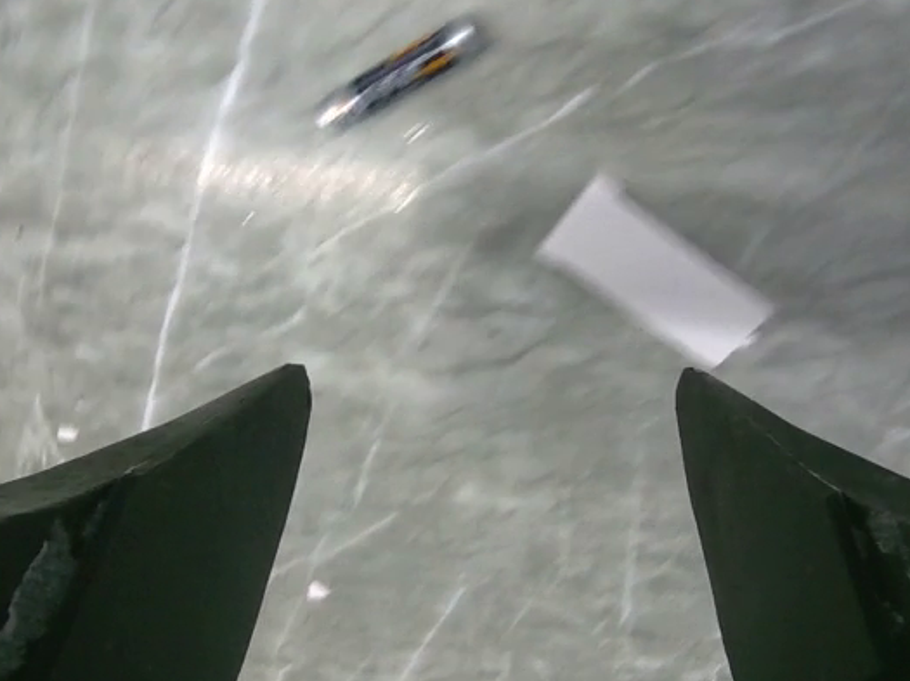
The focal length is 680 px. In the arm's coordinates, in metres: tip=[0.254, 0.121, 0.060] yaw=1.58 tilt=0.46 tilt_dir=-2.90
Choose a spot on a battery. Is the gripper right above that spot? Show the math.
Battery: pixel (456, 42)
Where the gripper would land: (517, 288)
Error right in the picture ≈ -0.013 m
Error up in the picture ≈ 0.067 m
Picture right, in the arm's axes = (cos(yaw), sin(yaw)) = (cos(1.58), sin(1.58)) = (-0.009, 1.000)
Picture up, in the arm's axes = (-sin(yaw), cos(yaw)) = (-1.000, -0.009)
Move = error right × picture right + error up × picture up = -0.013 × (-0.009, 1.000) + 0.067 × (-1.000, -0.009) = (-0.067, -0.014) m
New position = tip + move = (0.254, 0.121) + (-0.067, -0.014) = (0.187, 0.107) m
Distance to move = √((-0.067)² + (-0.014)²) = 0.068 m
Lined up (within 0.02 m)? 0.068 ≥ 0.02, so no
